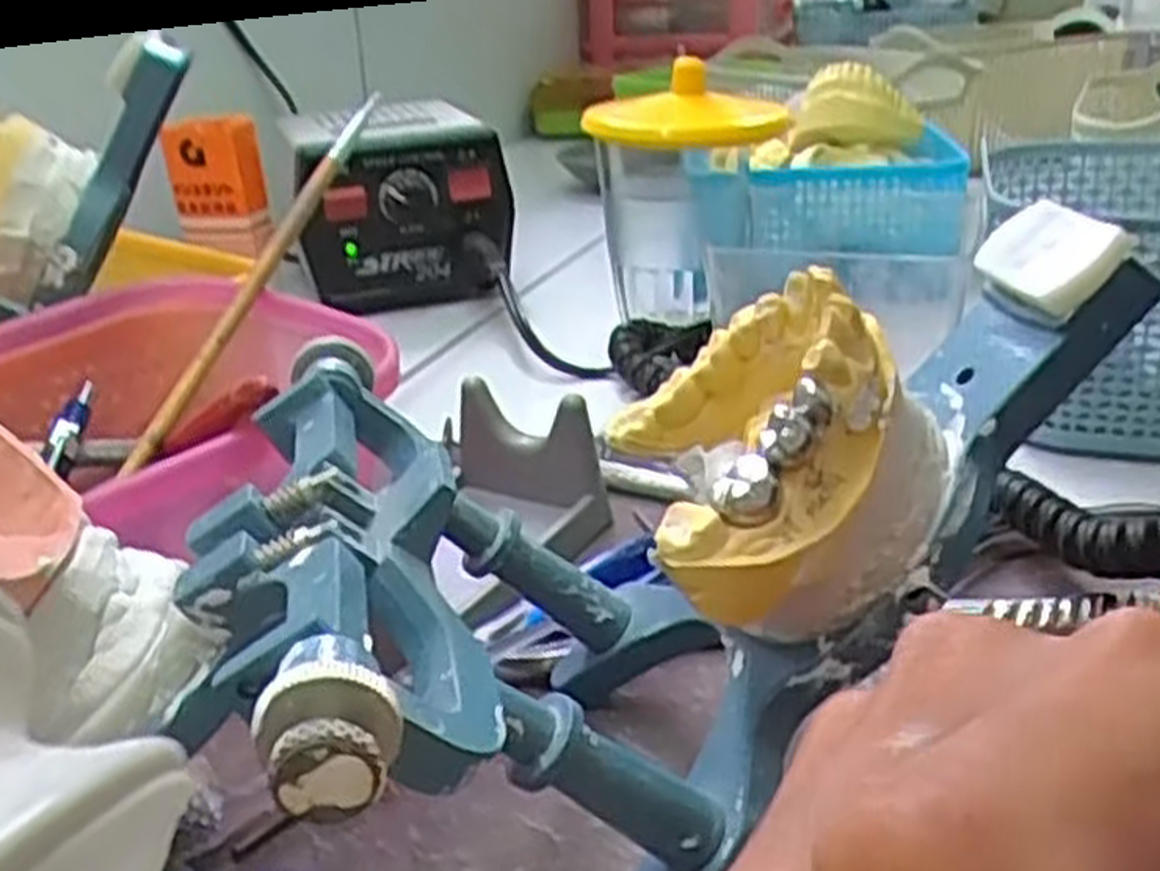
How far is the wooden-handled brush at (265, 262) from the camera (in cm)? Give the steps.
Opposite edges: (378, 94), (129, 474)
Actual span across the line of sight ≈ 14.0 cm
Span in pixels = √((378 − 129)² + (474 − 94)²) = 454 px
Focal length ≈ 1190 px
Distance = focal length × actual span / span in pixels = 1190 × 14.0 / 454 = 36.7 cm
